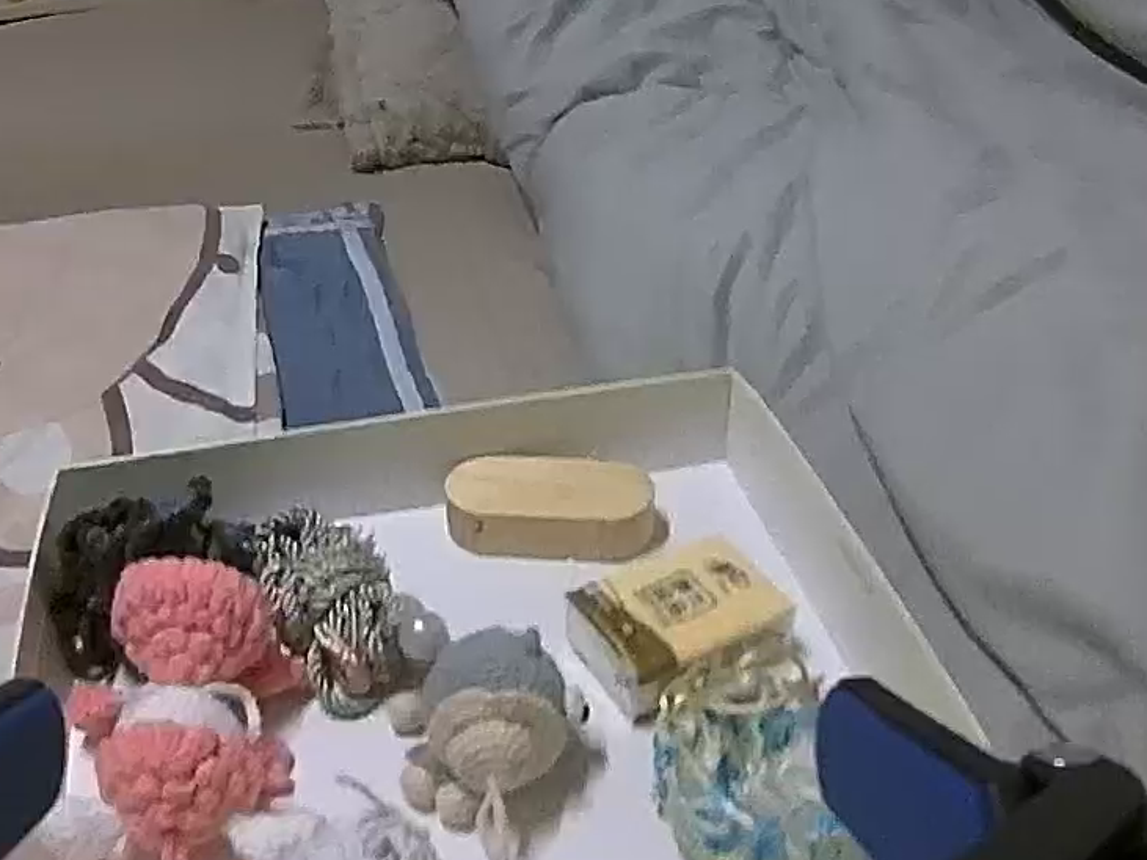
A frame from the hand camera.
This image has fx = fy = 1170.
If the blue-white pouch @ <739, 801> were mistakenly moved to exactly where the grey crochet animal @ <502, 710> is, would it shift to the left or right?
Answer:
Left
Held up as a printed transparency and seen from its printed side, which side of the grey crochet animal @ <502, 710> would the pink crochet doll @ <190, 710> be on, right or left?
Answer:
Left
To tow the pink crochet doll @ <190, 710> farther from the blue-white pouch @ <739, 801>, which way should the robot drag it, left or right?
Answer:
Left
